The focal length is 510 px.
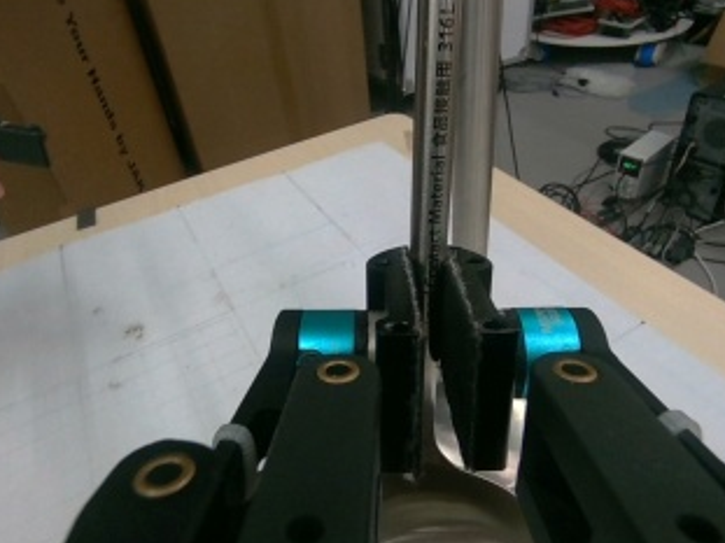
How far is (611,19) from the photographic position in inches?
106.93

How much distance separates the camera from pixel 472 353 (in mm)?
80

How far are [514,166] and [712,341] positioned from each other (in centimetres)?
171.9

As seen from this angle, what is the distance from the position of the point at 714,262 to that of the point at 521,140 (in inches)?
37.91

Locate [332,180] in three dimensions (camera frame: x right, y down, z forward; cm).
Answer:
(-3.5, -10.5, 58.5)

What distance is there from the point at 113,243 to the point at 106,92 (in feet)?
3.721

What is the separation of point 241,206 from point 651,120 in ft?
7.354

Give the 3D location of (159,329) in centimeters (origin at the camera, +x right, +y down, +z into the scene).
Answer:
(-16.7, 4.8, 42.0)

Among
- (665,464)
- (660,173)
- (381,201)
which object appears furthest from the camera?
(660,173)

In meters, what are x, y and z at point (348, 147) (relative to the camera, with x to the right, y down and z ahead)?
(-0.018, -0.164, 0.676)

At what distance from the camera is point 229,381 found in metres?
0.370

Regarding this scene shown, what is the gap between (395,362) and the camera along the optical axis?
7.9 centimetres

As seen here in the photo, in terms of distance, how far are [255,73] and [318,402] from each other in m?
1.892

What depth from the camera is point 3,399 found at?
379 mm

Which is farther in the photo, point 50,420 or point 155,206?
point 155,206

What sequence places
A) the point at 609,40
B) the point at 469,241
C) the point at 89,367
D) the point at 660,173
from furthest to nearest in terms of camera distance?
the point at 609,40, the point at 660,173, the point at 89,367, the point at 469,241

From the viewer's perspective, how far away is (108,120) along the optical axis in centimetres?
146.6

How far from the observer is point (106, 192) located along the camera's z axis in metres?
1.480

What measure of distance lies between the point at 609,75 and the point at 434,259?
3015mm

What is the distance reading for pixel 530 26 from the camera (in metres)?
2.564

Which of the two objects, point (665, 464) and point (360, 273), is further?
point (360, 273)

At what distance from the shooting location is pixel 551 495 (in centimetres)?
6.4

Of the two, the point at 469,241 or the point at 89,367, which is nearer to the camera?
the point at 469,241
